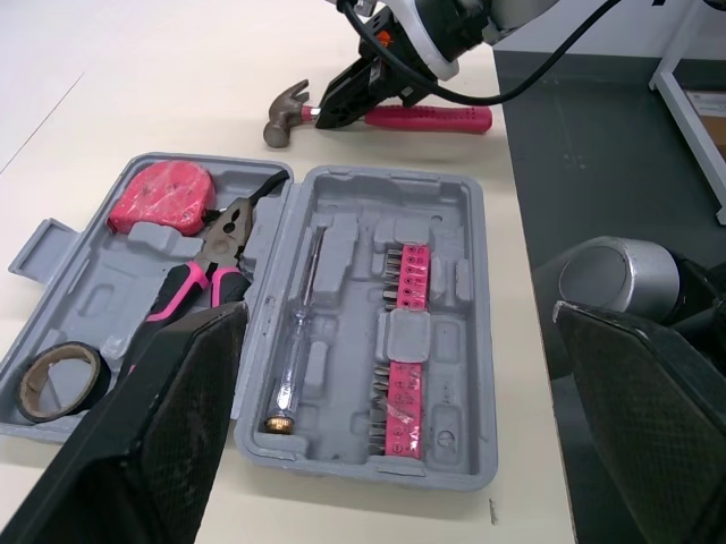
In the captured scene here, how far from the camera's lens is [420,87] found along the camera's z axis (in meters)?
0.304

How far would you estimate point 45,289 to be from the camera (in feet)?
0.817

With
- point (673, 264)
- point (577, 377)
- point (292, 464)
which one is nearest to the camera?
point (577, 377)

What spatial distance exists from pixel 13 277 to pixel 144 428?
0.293m

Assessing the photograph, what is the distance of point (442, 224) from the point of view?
0.956 feet

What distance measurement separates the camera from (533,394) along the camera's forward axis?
0.762ft

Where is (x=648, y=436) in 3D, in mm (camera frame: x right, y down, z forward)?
(44, 26, 69)

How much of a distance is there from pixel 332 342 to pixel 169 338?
17.1cm

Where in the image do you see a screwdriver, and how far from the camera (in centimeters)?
(297, 329), 24.3 centimeters

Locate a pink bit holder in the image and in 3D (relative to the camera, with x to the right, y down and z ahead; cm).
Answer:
(405, 410), at (1.9, 6.6, 21.3)

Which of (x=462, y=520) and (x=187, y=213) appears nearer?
(x=462, y=520)

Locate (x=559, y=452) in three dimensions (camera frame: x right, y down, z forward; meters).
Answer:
(0.094, 0.088, 0.216)

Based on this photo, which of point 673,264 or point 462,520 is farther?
point 673,264

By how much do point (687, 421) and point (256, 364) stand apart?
192 mm

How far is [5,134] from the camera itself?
0.365 m

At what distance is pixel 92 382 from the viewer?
0.223 metres

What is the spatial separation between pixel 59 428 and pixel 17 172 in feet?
0.760

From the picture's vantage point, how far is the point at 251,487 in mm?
202

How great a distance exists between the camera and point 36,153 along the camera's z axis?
349 millimetres
